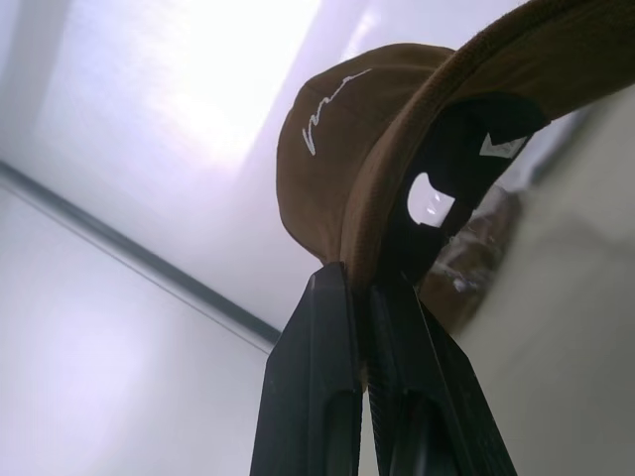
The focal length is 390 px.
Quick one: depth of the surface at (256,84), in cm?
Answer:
Roughly 80.6 cm.
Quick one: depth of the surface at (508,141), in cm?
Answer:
Roughly 12.6 cm.
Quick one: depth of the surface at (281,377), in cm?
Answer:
Roughly 6.4 cm.
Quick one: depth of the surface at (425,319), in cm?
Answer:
Roughly 7.2 cm.
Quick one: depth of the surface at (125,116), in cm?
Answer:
Roughly 90.8 cm.
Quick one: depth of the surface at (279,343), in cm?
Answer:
Roughly 7.0 cm.
